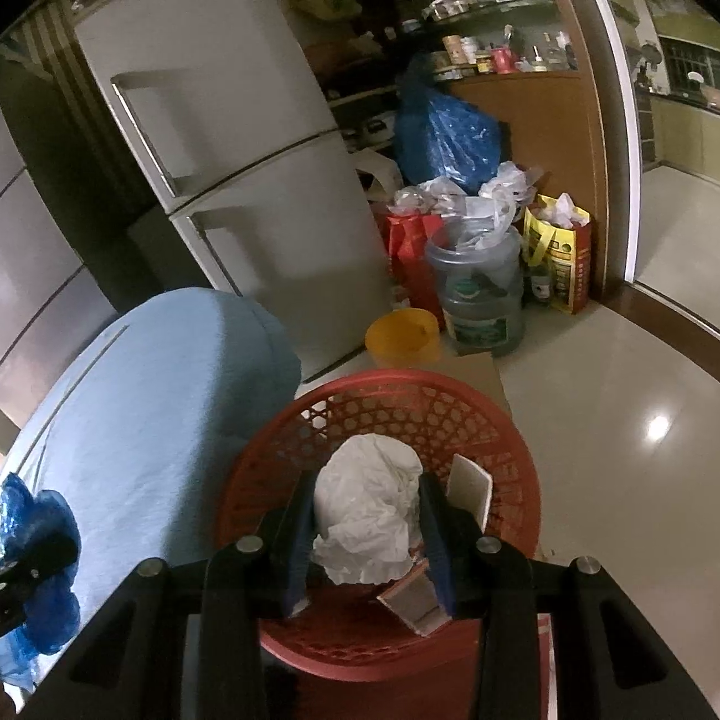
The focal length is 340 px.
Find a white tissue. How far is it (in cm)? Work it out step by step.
Pixel: (369, 483)
Endpoints: (314, 508), (417, 509)
Apparent size = sqrt((417 - 314)^2 + (509 - 508)^2) = 103 px
True size: about 3.2 cm
Distance from the camera = focal length * true size / apparent size = 340 * 3.2 / 103 = 10.6 cm
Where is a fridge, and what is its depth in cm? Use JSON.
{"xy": [258, 158], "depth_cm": 69.0}
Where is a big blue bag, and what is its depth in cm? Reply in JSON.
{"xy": [442, 136], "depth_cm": 89.0}
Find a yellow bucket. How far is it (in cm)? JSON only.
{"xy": [402, 338], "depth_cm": 92.3}
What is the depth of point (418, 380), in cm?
28.1
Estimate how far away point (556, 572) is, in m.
0.067
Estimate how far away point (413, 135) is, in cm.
96.1
